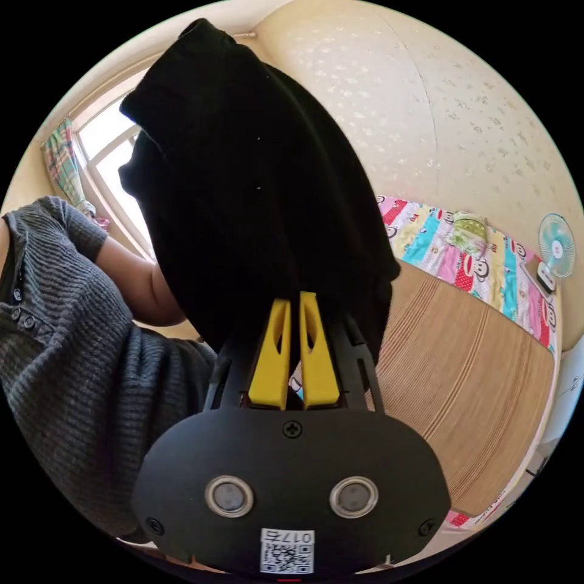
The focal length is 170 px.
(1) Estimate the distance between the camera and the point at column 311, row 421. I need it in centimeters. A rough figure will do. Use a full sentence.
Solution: In this image, the depth of the point at column 311, row 421 is roughly 5 cm.
